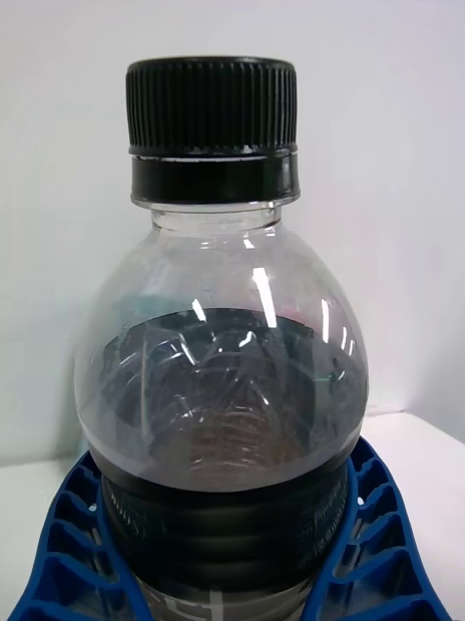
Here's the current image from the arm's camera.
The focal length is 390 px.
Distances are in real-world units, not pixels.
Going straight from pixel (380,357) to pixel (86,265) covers 62 cm.
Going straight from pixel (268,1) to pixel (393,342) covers 63 cm.
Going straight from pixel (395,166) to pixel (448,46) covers 18 cm.
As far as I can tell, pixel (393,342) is 81 cm from the camera.
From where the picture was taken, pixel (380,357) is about 80 cm away.
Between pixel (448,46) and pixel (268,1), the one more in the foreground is pixel (268,1).
